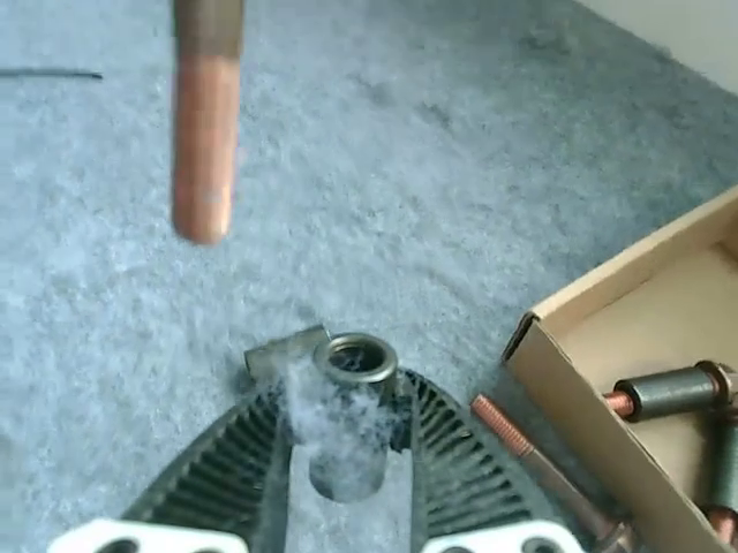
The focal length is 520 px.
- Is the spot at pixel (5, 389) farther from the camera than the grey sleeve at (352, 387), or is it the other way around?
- The spot at pixel (5, 389), I'd say.
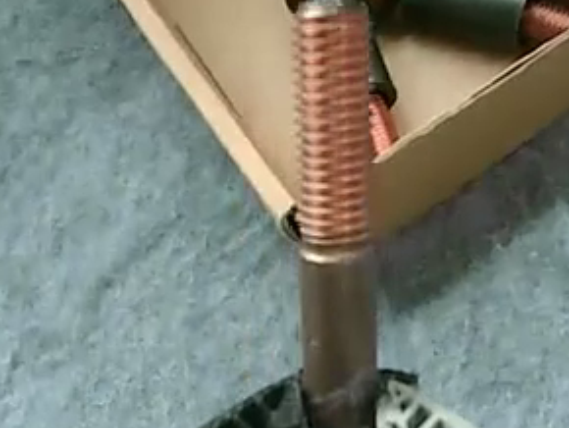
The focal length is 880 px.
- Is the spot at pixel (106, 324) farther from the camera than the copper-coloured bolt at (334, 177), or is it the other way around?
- The spot at pixel (106, 324), I'd say.
